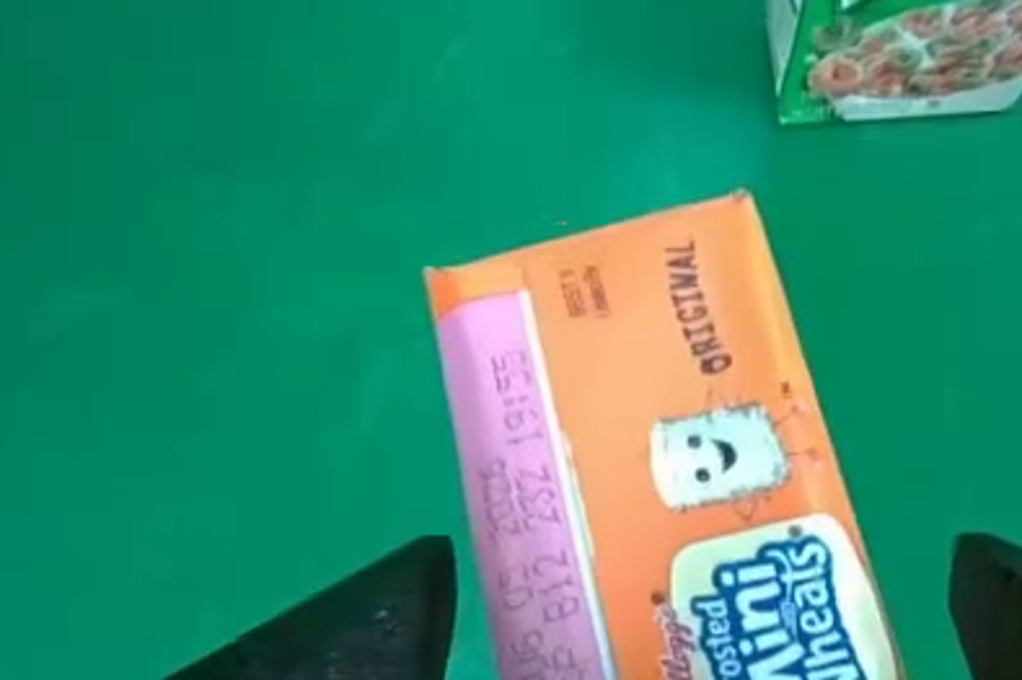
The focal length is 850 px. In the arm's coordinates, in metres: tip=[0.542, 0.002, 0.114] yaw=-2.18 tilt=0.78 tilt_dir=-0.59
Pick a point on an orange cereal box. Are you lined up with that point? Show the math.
Orange cereal box: at (689, 559)
Going straight down, the gripper lands at: (723, 582)
Gap right in the image ≈ -0.005 m
Gap up in the image ≈ -0.003 m
Image right, in the arm's axes = (cos(yaw), sin(yaw)) = (cos(-2.18), sin(-2.18)) = (-0.572, -0.820)
Image up, in the arm's axes = (-sin(yaw), cos(yaw)) = (0.820, -0.572)
Move = gap right × image right + gap up × image up = -0.005 × (-0.572, -0.820) + (-0.003) × (0.820, -0.572) = (0.000, 0.006) m
Goal = tip + move = (0.542, 0.002) + (0.000, 0.006) = (0.542, 0.008) m
Length of the move = √(0.000² + 0.006²) = 0.006 m
Lined up (within 0.02 m)? 0.006 < 0.02, so yes
